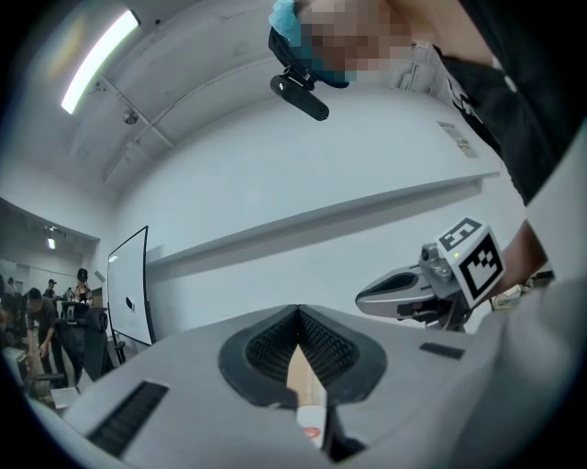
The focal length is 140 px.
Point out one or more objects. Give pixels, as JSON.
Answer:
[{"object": "plate", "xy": [310, 428]}]

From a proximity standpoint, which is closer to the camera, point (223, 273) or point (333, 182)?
point (333, 182)

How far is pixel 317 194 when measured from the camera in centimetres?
76.3

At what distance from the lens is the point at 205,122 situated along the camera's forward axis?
1235 mm

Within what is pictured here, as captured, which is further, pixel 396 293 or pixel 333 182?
pixel 333 182

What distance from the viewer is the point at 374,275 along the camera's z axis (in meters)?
0.727

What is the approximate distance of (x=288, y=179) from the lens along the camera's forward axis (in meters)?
0.823

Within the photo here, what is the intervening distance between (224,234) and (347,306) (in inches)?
33.27

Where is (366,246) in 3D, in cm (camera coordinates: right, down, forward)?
(42.6, 7.4, 77.4)

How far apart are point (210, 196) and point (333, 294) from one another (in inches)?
41.55

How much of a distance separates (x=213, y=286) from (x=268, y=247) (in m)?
0.512

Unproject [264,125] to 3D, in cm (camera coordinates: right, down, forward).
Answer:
(-26.9, -95.8, 101.9)

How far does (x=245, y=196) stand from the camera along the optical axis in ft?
2.760

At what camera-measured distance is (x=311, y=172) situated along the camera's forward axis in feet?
2.660

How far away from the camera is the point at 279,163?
2.850 feet

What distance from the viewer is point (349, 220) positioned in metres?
0.828

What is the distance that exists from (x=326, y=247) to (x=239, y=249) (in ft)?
1.904

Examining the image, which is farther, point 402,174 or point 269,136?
point 269,136
